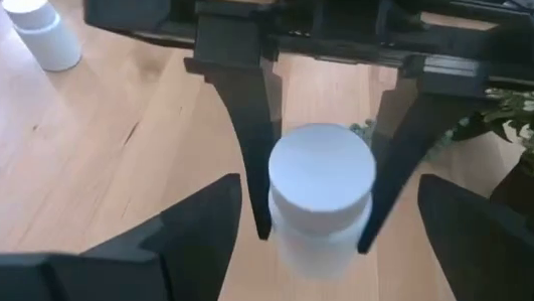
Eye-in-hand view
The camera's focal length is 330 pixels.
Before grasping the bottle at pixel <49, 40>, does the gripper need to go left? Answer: Yes
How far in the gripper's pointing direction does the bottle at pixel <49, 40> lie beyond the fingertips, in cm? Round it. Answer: 24 centimetres
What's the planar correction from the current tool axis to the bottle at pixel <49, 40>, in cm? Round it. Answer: Left: 26 centimetres / up: 4 centimetres
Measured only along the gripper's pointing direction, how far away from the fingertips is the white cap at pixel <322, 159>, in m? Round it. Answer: 0.01 metres
